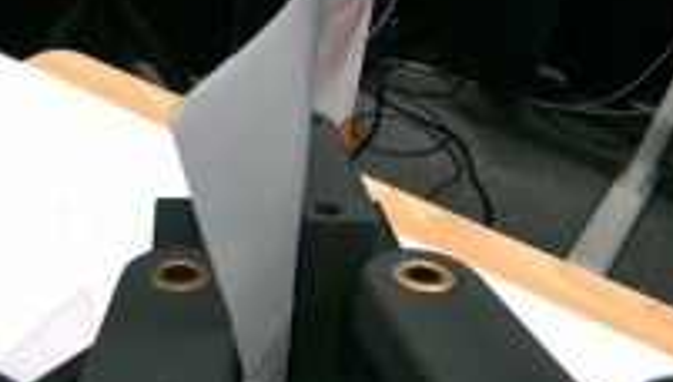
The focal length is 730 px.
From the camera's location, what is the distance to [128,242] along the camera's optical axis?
1.215 ft

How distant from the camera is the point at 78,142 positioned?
430 millimetres

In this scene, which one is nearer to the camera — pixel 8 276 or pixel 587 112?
pixel 8 276

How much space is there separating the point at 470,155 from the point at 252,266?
1.706 meters

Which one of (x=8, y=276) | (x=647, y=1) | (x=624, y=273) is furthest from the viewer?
(x=647, y=1)

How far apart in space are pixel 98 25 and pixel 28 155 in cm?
105.9

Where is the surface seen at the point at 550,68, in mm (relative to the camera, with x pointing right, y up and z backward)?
(537, 318, -1986)

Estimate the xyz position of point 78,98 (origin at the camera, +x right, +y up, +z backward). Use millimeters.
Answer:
(-173, 61, -467)

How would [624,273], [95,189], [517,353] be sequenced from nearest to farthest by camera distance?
[517,353] < [95,189] < [624,273]

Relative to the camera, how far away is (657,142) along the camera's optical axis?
156.5 cm

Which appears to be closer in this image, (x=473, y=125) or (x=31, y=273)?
(x=31, y=273)

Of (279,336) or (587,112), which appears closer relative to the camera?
(279,336)

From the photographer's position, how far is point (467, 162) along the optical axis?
67.17 inches

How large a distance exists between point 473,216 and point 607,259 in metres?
0.250

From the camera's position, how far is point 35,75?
1.572 ft

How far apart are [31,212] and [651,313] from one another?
332 millimetres

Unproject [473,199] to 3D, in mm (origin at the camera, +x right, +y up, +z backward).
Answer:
(278, -14, -1623)

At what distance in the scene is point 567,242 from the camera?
5.092ft

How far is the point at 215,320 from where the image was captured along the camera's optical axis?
7.0 centimetres

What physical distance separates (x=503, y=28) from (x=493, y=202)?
0.374 m

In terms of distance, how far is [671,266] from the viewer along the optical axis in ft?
5.087

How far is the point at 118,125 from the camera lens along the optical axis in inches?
17.80

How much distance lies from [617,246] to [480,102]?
0.587 metres
